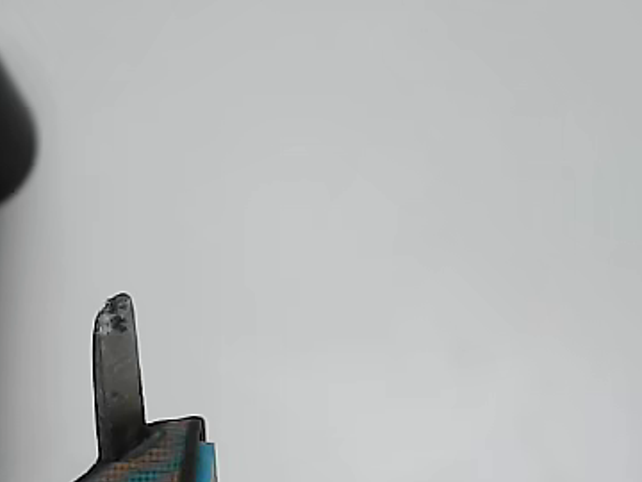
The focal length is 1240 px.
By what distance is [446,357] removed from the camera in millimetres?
292

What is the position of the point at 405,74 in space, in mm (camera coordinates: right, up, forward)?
(23, 44, 326)

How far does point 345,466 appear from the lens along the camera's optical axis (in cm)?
28.4

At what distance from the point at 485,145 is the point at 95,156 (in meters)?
0.103

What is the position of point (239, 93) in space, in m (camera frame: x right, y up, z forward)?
(-0.022, 0.039, 0.329)

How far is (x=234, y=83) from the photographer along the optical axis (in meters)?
0.331

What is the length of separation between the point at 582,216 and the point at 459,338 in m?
0.044

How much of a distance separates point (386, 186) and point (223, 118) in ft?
0.158

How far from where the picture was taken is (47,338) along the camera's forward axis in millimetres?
307

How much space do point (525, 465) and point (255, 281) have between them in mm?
81

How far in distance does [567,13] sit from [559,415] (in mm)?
114

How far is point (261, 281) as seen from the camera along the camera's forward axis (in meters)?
0.306

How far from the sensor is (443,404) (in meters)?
0.288

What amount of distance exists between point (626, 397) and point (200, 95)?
13.8 centimetres

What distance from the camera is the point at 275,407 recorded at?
29.2 centimetres

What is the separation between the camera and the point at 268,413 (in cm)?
29.1

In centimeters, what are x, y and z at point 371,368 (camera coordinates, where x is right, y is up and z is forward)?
(1.2, -3.0, 29.4)

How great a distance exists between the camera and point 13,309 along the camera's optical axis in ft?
1.019
